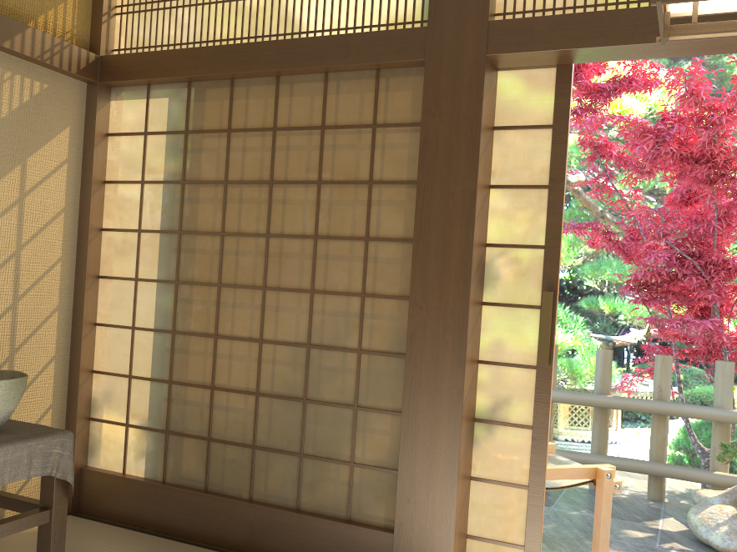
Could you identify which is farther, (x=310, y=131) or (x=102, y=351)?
(x=102, y=351)

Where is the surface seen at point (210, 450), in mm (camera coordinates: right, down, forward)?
(-764, 847, 3562)

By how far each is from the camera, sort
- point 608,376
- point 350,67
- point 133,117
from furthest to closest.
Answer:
point 608,376 → point 133,117 → point 350,67

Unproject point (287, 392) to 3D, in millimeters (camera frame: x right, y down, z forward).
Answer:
(-374, 538, 3405)

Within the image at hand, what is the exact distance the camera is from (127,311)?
3.80 m

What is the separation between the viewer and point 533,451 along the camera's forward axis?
9.98ft

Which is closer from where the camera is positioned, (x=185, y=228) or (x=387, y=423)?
(x=387, y=423)

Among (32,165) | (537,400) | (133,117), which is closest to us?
(537,400)

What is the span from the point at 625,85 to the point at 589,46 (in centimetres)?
342

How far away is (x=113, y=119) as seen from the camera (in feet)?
12.8

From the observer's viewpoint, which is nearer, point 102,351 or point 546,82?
point 546,82

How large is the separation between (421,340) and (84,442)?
1980 mm

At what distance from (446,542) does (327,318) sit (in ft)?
3.55

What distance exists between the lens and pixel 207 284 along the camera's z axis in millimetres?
3601

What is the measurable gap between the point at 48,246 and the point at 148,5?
1.34 metres

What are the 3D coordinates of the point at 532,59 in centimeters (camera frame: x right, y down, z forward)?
(66, -88, 302)

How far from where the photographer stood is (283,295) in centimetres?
344

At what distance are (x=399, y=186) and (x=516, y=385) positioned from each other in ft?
3.23

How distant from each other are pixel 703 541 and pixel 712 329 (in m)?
1.62

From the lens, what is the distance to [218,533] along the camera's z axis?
137 inches

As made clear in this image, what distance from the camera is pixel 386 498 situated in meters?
3.19

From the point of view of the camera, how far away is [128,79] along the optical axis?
375 cm

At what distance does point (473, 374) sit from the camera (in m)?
3.10
